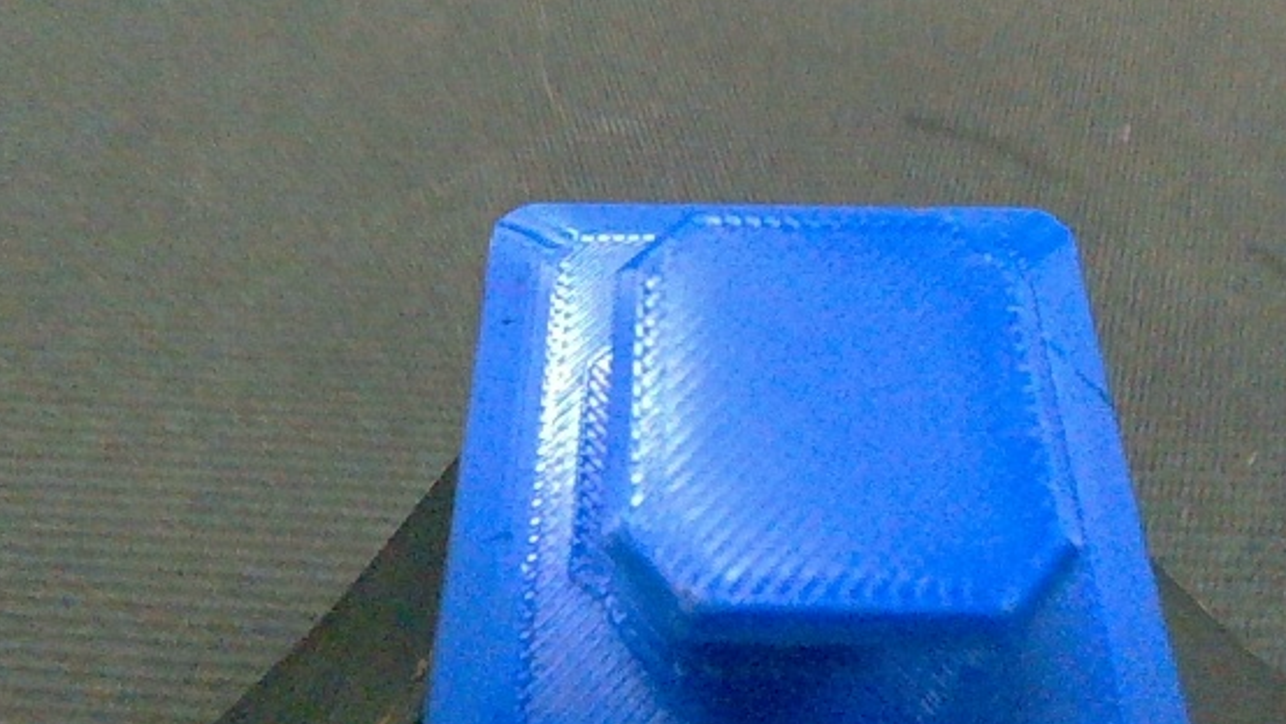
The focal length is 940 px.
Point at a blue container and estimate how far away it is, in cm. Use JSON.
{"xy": [792, 502], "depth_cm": 5.6}
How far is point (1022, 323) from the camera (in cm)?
6.6
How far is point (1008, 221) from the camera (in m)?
0.07
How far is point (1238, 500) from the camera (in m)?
0.16
